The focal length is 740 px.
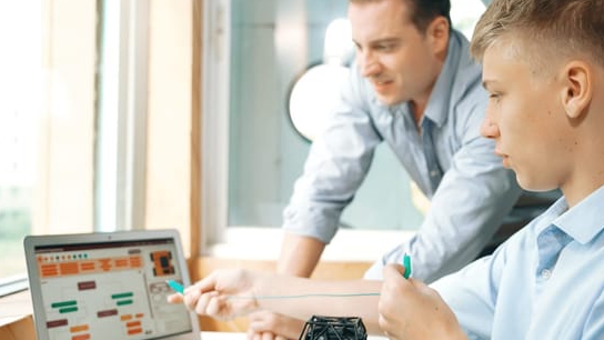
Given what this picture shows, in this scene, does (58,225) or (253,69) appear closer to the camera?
(58,225)

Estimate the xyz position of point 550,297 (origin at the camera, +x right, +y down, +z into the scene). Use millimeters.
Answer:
(309, 158, 921)

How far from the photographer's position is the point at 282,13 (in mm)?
2312

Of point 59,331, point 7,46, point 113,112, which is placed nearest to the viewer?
point 59,331

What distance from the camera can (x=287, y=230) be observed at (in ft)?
5.87

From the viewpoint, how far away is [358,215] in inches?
88.9

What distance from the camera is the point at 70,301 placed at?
1.21 meters

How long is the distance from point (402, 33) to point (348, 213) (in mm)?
774

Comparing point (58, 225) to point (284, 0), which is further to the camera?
point (284, 0)

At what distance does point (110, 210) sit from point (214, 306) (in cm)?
84

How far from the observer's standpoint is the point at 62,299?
1.20 meters

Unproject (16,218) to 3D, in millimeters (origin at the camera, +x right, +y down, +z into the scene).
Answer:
(-621, 105, 1628)

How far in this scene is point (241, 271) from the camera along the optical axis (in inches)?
55.5

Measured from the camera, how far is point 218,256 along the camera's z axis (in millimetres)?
2247

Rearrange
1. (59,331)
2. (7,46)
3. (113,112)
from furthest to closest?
1. (113,112)
2. (7,46)
3. (59,331)

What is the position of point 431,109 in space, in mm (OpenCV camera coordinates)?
(287, -134, 1647)

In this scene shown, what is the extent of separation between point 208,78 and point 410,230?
78 centimetres

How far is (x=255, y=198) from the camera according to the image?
2.35 metres

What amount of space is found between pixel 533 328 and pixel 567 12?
40cm

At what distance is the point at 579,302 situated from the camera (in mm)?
873

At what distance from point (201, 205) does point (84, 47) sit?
63cm

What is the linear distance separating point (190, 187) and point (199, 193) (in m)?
0.08
